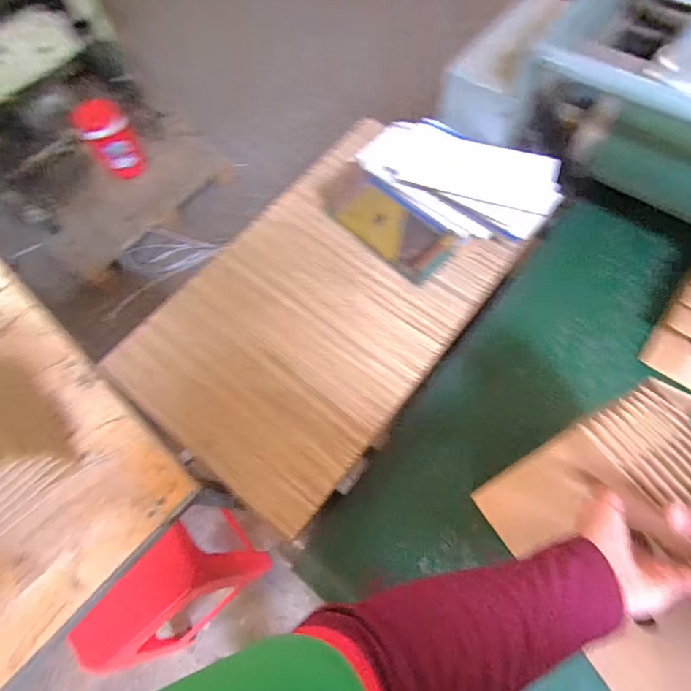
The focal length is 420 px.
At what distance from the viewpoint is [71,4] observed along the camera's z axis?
151.4 centimetres

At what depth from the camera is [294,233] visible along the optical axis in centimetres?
76.3

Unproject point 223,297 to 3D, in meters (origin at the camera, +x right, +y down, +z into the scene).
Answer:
(-0.205, -0.081, 0.700)

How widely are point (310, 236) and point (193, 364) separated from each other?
0.31m

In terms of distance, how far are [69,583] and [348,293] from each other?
0.56 m

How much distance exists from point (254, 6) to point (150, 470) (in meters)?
1.97

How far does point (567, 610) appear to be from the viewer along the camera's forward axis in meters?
0.32

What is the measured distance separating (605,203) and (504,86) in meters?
0.34

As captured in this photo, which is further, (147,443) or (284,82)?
(284,82)

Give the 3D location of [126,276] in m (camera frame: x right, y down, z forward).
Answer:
(-0.849, -0.268, 1.611)

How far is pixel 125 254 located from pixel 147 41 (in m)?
0.93

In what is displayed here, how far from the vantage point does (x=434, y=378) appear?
0.72 m

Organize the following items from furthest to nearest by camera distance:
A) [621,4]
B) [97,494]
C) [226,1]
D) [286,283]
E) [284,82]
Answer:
[284,82], [226,1], [621,4], [286,283], [97,494]

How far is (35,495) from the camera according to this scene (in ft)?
1.82

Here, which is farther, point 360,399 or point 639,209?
point 639,209

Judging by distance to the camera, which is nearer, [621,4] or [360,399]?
[360,399]

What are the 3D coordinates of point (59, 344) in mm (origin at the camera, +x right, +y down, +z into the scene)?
(-524, -2, 761)

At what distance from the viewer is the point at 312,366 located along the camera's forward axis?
66.0 cm

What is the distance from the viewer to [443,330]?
67.3 cm

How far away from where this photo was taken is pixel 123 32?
1.67 m

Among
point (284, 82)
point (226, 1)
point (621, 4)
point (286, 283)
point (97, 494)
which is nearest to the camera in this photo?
point (97, 494)

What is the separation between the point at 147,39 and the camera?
5.646 feet

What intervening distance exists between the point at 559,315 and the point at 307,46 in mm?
1777
